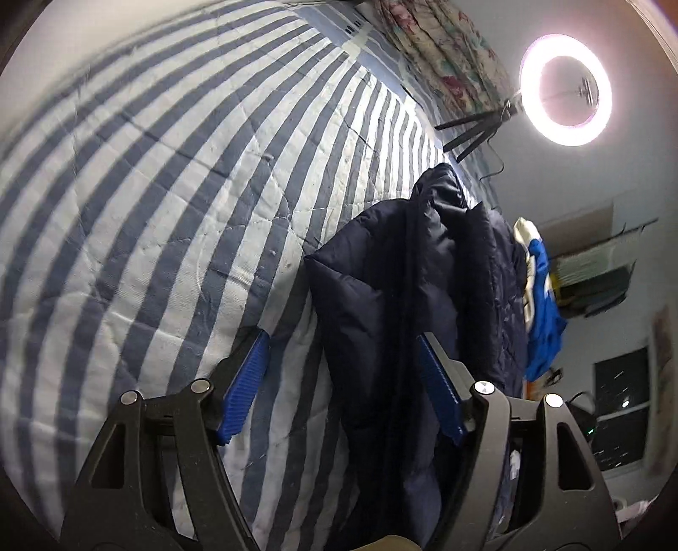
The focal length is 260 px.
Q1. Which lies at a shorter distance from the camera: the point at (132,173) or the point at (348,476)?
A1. the point at (132,173)

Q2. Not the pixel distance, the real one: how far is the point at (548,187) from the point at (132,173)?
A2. 84.5 inches

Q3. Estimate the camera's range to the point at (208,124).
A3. 4.6 inches

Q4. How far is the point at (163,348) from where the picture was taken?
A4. 3.4 inches

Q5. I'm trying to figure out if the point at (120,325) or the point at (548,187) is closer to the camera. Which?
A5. the point at (120,325)

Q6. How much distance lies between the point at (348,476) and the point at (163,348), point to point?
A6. 5.6 inches

